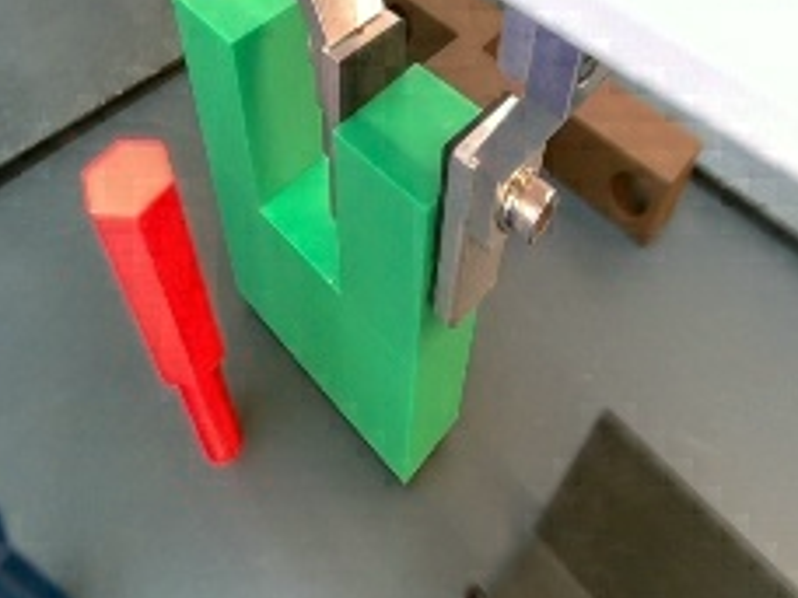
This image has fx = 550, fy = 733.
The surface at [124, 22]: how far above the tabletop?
roughly 24mm
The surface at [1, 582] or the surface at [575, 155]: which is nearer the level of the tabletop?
the surface at [575, 155]
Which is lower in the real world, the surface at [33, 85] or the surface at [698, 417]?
the surface at [698, 417]
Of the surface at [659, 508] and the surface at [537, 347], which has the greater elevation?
the surface at [659, 508]
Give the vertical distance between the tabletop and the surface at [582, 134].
roughly 25mm
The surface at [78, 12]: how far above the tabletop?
roughly 33mm
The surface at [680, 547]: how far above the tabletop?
roughly 29mm
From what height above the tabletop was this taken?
roughly 187mm
